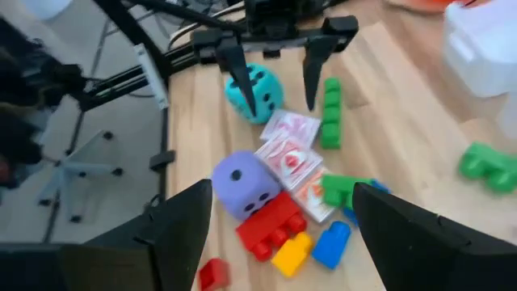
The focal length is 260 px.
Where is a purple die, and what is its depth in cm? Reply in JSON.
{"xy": [246, 187], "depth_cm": 36.1}
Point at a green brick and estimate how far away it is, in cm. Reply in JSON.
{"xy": [331, 130], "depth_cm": 41.1}
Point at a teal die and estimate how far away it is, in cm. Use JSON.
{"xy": [268, 91], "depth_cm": 45.7}
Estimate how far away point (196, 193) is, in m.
0.090
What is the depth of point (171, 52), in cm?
68.2
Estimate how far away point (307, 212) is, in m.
0.393
